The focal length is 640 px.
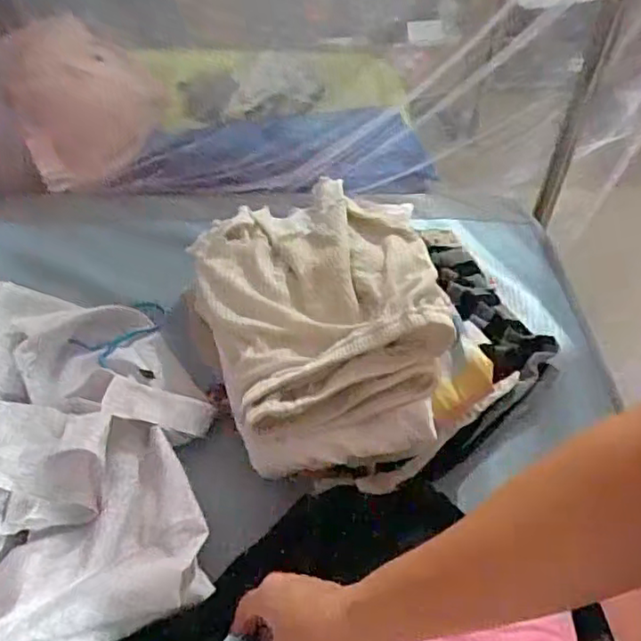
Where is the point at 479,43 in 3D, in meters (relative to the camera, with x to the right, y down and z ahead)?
(0.200, -0.348, 0.801)

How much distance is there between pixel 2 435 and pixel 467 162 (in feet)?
2.385

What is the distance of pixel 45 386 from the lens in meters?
0.640

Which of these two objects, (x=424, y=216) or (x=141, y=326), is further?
(x=424, y=216)

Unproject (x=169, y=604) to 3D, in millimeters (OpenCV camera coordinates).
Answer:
(-116, 217, 490)

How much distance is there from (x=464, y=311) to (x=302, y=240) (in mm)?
186

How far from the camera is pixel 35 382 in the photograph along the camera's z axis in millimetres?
638

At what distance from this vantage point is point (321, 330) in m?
0.581

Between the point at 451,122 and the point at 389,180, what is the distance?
0.124m

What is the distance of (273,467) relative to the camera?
22.66 inches

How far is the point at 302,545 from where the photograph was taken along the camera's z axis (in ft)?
1.818

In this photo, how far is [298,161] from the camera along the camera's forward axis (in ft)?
3.065

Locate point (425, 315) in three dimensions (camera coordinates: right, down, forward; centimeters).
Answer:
(8.7, -0.4, 52.9)

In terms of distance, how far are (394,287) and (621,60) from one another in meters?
0.568

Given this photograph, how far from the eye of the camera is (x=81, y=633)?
1.577 feet

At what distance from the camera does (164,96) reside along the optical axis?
115.6cm

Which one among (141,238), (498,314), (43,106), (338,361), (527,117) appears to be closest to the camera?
(338,361)

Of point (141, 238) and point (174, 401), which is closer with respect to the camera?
point (174, 401)

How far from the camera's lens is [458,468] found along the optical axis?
0.607 m

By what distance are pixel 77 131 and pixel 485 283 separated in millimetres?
742

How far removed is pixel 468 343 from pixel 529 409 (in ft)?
0.365

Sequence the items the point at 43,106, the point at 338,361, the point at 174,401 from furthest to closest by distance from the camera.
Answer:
the point at 43,106 → the point at 174,401 → the point at 338,361

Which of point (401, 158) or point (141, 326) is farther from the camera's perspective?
point (401, 158)
